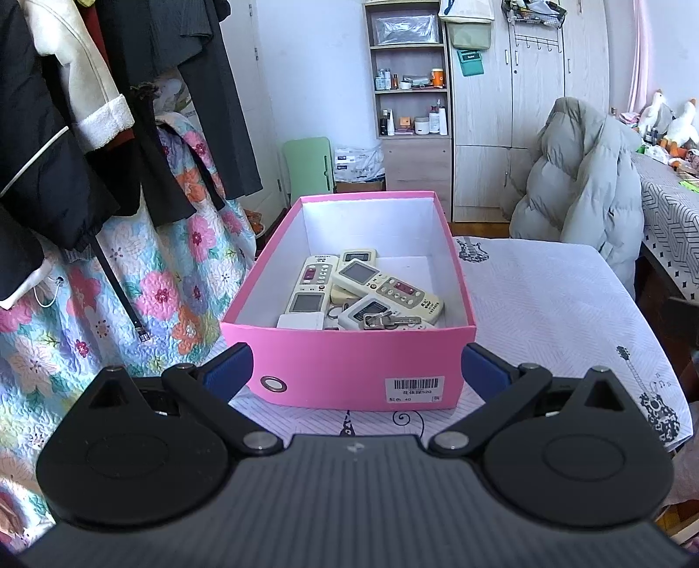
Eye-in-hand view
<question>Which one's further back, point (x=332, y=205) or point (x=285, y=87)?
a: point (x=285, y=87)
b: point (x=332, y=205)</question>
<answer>a: point (x=285, y=87)</answer>
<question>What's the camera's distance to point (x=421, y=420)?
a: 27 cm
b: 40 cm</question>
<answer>a: 27 cm</answer>
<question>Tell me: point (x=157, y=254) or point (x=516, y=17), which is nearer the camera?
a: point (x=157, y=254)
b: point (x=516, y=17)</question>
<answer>a: point (x=157, y=254)</answer>
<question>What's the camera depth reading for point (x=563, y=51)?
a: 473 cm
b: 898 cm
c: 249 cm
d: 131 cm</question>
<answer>d: 131 cm</answer>
